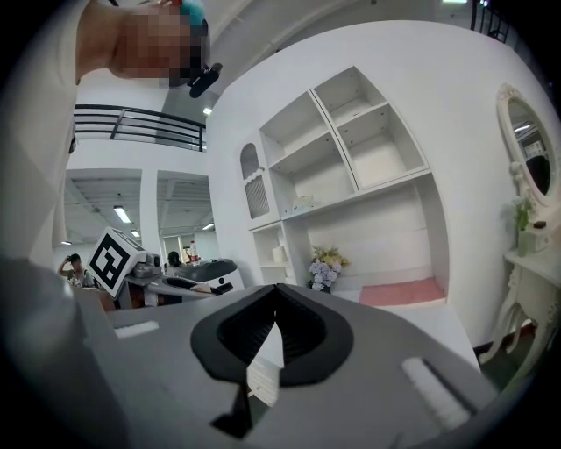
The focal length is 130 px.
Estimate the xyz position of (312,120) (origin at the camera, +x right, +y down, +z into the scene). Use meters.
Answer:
(0.232, -0.732, 0.803)

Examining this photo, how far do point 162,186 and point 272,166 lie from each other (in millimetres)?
2298

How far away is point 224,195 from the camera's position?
1.559m

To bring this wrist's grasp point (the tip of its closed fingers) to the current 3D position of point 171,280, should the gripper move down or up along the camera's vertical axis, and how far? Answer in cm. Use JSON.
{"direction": "down", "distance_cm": 4.1}

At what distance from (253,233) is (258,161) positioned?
49.4 centimetres

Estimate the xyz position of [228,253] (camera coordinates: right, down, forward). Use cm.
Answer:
(-65.8, 38.6, 160.4)

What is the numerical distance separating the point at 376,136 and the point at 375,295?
2.903ft

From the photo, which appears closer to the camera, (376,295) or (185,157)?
(376,295)

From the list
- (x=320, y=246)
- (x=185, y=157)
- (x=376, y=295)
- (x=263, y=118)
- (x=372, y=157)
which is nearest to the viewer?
(x=376, y=295)

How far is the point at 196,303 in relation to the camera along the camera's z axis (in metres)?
0.069

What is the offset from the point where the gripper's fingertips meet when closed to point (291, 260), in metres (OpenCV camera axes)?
(0.070, 0.156, 0.619)

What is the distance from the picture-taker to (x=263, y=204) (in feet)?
2.719

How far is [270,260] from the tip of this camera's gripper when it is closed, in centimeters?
90.8

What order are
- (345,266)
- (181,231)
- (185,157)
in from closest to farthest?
1. (345,266)
2. (185,157)
3. (181,231)

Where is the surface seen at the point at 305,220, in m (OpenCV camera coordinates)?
(0.182, -0.015, 0.942)

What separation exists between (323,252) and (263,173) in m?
0.626

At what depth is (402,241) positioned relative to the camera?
0.570 metres

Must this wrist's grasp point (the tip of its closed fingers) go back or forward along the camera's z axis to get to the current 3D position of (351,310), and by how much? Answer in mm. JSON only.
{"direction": "back", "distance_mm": 43}

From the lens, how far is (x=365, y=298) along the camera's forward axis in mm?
577

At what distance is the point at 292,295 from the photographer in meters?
0.088

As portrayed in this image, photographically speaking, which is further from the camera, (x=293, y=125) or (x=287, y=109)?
(x=293, y=125)

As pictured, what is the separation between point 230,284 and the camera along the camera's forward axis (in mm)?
1111

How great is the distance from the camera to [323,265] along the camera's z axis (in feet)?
2.092

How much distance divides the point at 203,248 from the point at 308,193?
18.121 feet

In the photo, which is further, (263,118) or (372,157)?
(263,118)

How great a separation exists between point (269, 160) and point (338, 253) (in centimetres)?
74.4

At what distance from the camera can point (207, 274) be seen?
99.3 cm
